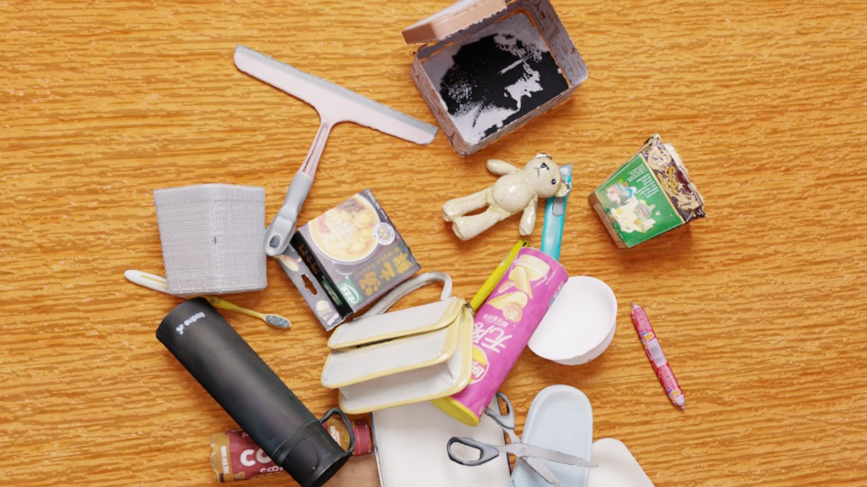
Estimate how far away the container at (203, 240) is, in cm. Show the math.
Edge pixels: (159, 237), (264, 237)
Real size across the line of sight ≈ 11.4 cm
Size in the image = 264 − 159 = 105 px
Focal length ≈ 840 px
Depth = focal length × real size ÷ size in the image = 840 × 11.4 ÷ 105 = 91.2 cm
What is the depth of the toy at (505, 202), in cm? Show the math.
Edge pixels: (442, 212), (569, 185)
Real size across the line of sight ≈ 15.5 cm
Size in the image = √((569 − 442)² + (212 − 185)²) = 130 px
Depth = focal length × real size ÷ size in the image = 840 × 15.5 ÷ 130 = 100.2 cm
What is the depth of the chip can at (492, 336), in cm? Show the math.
Edge pixels: (546, 253), (447, 413)
Real size across the line of sight ≈ 21.8 cm
Size in the image = √((546 − 447)² + (413 − 253)²) = 188 px
Depth = focal length × real size ÷ size in the image = 840 × 21.8 ÷ 188 = 97.4 cm
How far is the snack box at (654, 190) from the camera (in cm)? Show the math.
Edge pixels: (600, 220), (686, 170)
Real size across the line of sight ≈ 12.0 cm
Size in the image = √((686 − 600)² + (220 − 170)²) = 99 px
Depth = focal length × real size ÷ size in the image = 840 × 12.0 ÷ 99 = 101.8 cm
